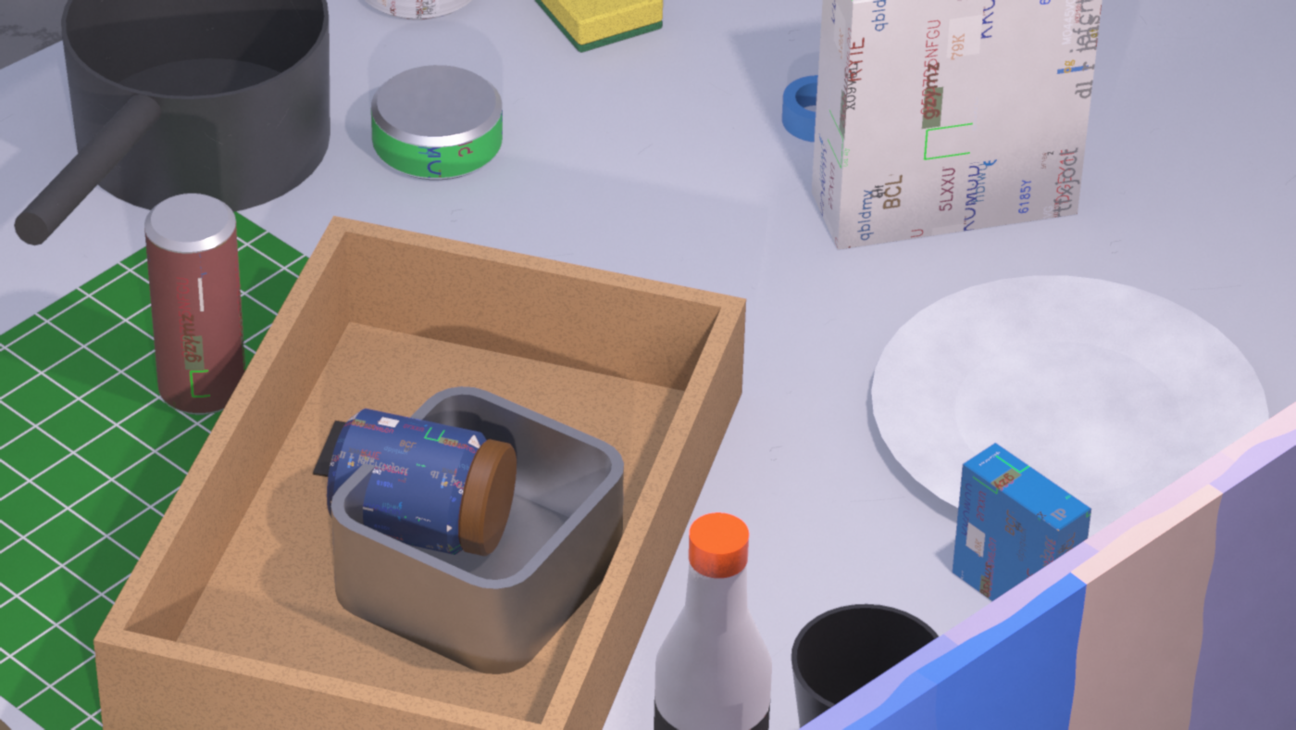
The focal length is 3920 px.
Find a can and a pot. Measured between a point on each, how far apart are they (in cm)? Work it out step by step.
Can: at (195, 302), depth ≈ 229.3 cm
Pot: at (190, 133), depth ≈ 245.4 cm
Offset in the image plane ≈ 11.0 cm
Depth offset = 245.4 - 229.3 = 16.1 cm
Straight-line distance = sqrt(offset in the image plane^2 + depth offset^2) = sqrt(11.0^2 + 16.1^2) = 19.5 cm
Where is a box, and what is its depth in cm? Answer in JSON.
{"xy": [1012, 522], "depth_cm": 219.9}
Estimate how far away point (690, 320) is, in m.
2.338
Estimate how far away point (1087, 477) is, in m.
2.323
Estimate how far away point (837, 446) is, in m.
2.346
